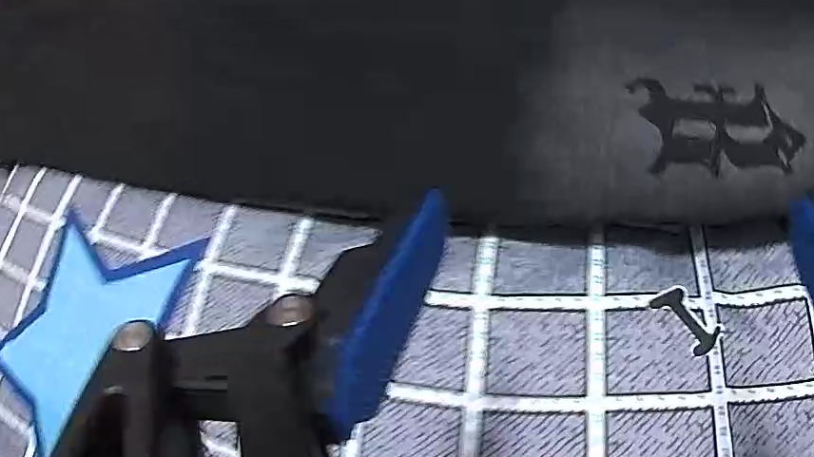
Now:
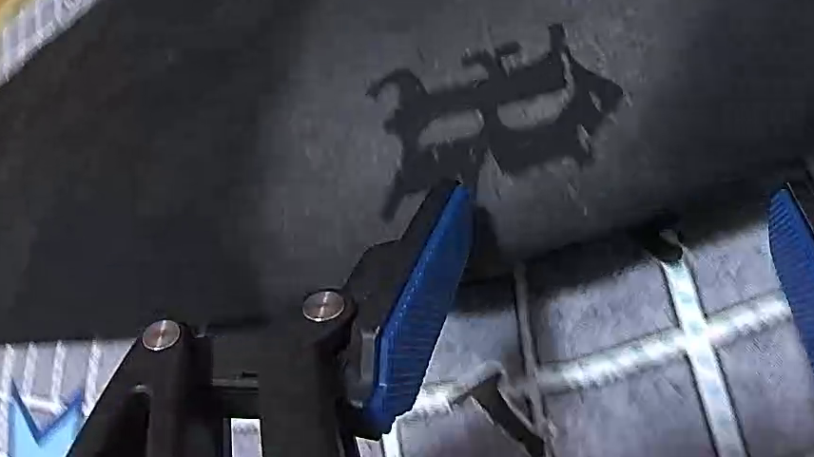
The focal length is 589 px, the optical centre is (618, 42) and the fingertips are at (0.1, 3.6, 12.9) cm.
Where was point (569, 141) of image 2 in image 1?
[774, 158]
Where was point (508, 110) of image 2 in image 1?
[731, 128]
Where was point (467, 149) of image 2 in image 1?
[710, 145]
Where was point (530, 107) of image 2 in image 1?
[745, 131]
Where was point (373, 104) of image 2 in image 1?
[630, 95]
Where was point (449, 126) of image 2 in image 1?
[692, 126]
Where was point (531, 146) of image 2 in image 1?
[749, 154]
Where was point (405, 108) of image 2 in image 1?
[655, 105]
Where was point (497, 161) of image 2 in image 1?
[728, 157]
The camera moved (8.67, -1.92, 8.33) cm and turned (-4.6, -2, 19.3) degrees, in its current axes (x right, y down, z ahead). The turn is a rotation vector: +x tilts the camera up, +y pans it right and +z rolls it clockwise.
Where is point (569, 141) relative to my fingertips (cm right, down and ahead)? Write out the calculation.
In image 1: (774, 158)
Lens distortion: small
Corrected for the turn = (774, 158) rotated by (4.6, 2, -19.3) degrees = (816, 50)
Parallax in x = 816 - 569 = 247 px
Pixels from centre = 816 - 618 = 198 px
Depth = (focal length × move right - pixels from centre × move ahead) / parallax = (589 × 8.67 - 198 × 8.33) / 247 = (5106.63 - 1649.34) / 247 = 3457.29 / 247 = 14.0 cm
Right of the camera = (x - centre x) × depth / focal length = (569 - 618) × 14.0 / 589 = -1.2 cm
Down from the camera = (y - centre y) × depth / focal length = (141 - 42) × 14.0 / 589 = 2.4 cm
Offset = (right, down, depth) - fingertips = (-1.2, 2.4, 14.0) - (0.1, 3.6, 12.9) = (-1.3, -1.2, 1.1) cm
Between the fingers? maybe
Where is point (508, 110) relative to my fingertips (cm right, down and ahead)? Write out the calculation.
In image 1: (731, 128)
Lens distortion: small
Corrected for the turn = (731, 128) rotated by (4.6, 2, -19.3) degrees = (766, 36)
Parallax in x = 766 - 508 = 258 px
Pixels from centre = 766 - 618 = 148 px
Depth = (focal length × move right - pixels from centre × move ahead) / parallax = (589 × 8.67 - 148 × 8.33) / 258 = (5106.63 - 1232.84) / 258 = 3873.79 / 258 = 15.0 cm
Right of the camera = (x - centre x) × depth / focal length = (508 - 618) × 15.0 / 589 = -2.8 cm
Down from the camera = (y - centre y) × depth / focal length = (110 - 42) × 15.0 / 589 = 1.7 cm
Offset = (right, down, depth) - fingertips = (-2.8, 1.7, 15.0) - (0.1, 3.6, 12.9) = (-2.9, -1.9, 2.1) cm
Between the fingers? no
